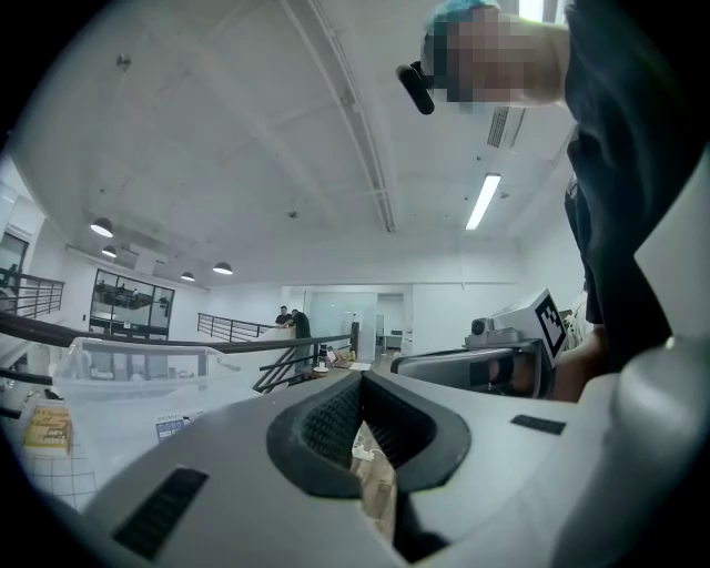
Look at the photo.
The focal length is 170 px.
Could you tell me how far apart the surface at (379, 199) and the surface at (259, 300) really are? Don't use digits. Four hundred forty-four centimetres
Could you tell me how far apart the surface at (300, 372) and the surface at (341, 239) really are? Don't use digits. Three hundred twenty-three centimetres
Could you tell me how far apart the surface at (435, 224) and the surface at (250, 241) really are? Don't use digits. Five hundred twenty-seven centimetres
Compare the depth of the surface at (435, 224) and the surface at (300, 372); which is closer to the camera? The surface at (300, 372)
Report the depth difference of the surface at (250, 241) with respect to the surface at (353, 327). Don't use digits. One hundred eleven centimetres
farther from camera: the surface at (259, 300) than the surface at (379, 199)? Yes
